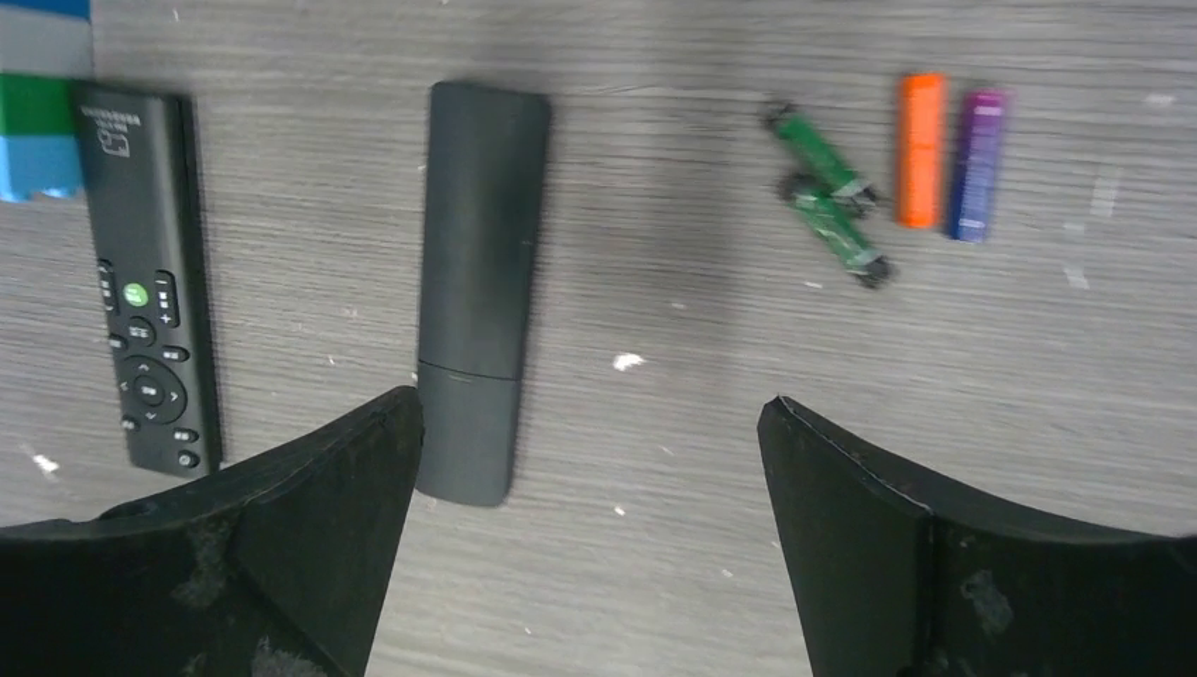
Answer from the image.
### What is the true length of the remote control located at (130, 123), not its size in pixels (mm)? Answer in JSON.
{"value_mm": 149}

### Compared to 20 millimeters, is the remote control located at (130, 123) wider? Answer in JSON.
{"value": true}

